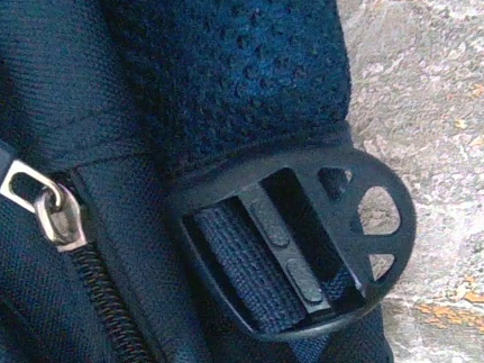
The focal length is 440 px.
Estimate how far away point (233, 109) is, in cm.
8.0
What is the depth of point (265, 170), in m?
0.073
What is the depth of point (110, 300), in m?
0.082
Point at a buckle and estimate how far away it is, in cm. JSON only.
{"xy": [277, 181], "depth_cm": 7.5}
